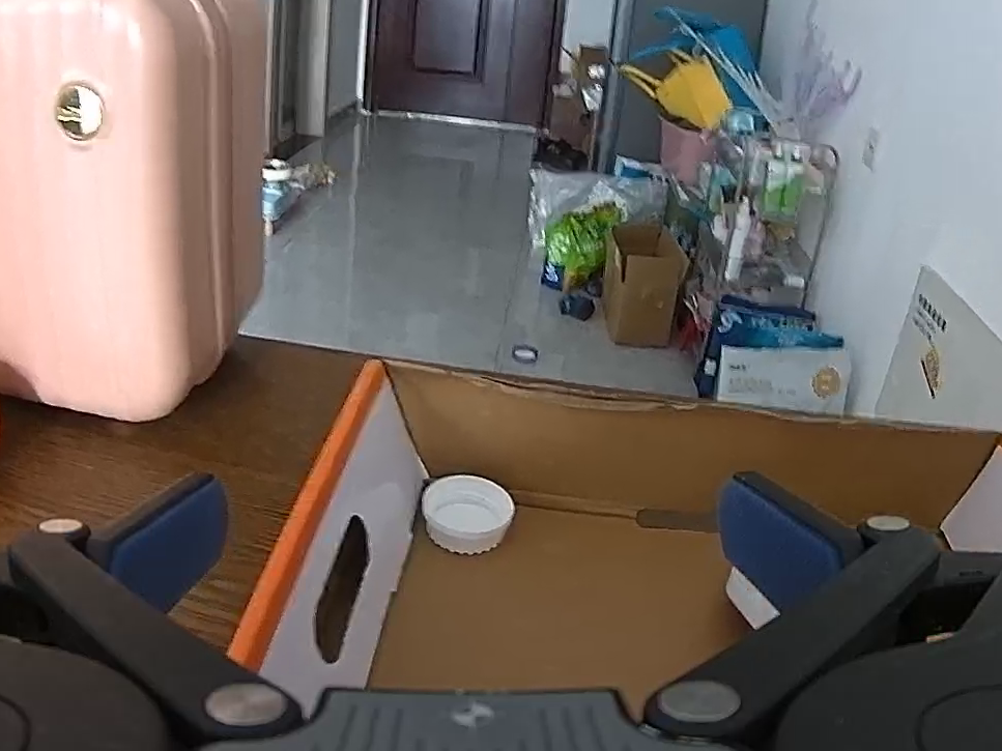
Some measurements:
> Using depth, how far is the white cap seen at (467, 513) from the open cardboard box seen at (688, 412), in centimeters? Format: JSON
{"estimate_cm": 11.1}
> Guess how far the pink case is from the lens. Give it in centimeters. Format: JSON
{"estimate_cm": 32.6}
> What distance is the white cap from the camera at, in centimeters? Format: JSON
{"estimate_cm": 34.4}
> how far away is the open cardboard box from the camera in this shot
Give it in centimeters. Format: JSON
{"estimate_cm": 34.6}
